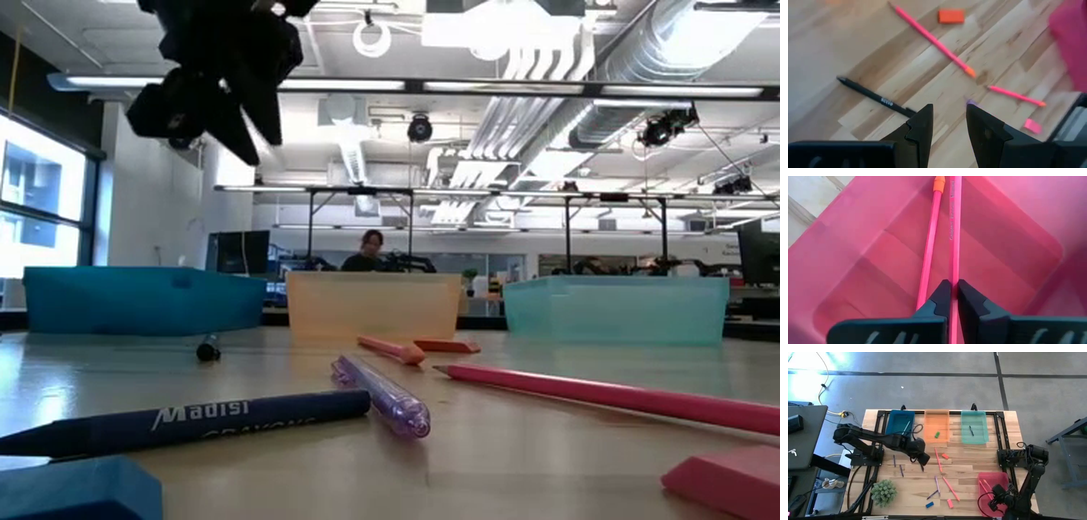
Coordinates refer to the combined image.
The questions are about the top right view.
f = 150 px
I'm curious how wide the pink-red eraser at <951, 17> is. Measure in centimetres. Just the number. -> 2.3
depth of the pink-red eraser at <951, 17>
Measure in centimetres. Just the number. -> 25.4
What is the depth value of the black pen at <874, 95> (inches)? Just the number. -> 8.5
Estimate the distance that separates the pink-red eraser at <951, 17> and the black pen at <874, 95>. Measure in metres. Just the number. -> 0.176
